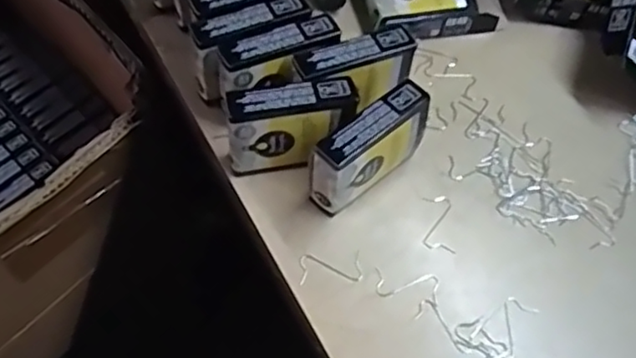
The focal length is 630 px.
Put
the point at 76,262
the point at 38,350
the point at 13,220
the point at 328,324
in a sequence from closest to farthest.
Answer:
the point at 328,324 < the point at 13,220 < the point at 76,262 < the point at 38,350

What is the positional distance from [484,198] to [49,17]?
0.564 m

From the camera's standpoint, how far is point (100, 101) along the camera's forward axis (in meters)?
0.609

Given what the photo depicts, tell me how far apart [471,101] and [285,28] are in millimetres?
137

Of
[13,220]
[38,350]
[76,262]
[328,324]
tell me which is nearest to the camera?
[328,324]

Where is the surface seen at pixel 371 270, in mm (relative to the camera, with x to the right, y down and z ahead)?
(30, 52, 355)

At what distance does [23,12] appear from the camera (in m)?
0.706

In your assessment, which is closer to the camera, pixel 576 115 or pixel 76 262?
pixel 576 115

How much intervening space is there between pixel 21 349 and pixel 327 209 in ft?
1.103

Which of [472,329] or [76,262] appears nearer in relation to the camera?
[472,329]

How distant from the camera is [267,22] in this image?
37.0cm

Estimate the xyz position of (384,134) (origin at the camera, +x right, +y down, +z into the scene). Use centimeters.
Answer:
(3.5, -2.4, 33.6)

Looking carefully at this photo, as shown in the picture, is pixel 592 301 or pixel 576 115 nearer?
pixel 592 301

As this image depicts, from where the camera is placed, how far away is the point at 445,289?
35.1 centimetres

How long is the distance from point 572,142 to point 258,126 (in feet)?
0.678

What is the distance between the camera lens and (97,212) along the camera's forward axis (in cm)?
48.7

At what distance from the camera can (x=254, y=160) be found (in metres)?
0.366

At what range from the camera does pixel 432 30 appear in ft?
1.445

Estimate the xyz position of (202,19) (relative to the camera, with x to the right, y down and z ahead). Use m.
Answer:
(-0.068, -0.094, 0.369)

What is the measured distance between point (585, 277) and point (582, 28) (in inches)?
7.53

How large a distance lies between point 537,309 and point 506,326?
0.068 ft

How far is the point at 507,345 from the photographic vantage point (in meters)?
0.337

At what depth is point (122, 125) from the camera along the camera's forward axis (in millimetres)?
450
